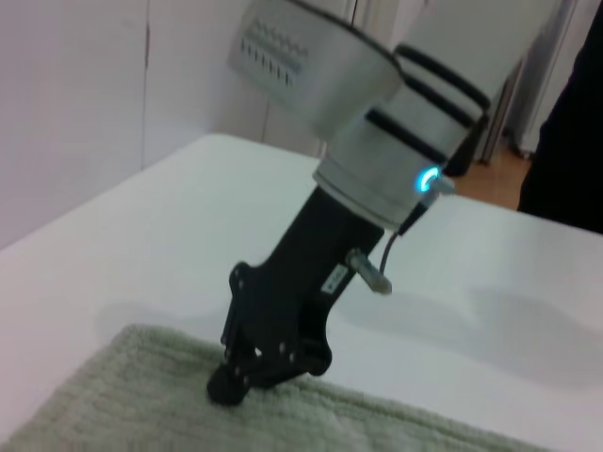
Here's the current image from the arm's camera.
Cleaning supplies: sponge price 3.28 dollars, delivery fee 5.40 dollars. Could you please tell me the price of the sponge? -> The sponge costs 3.28 dollars.
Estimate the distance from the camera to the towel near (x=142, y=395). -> Its depth is about 13.3 inches.
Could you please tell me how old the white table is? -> I'm sorry, but I can't tell the table's age from the photo.
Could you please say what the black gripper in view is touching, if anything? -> A greyish-green cloth
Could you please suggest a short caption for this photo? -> Robot arm reaching down to a towel
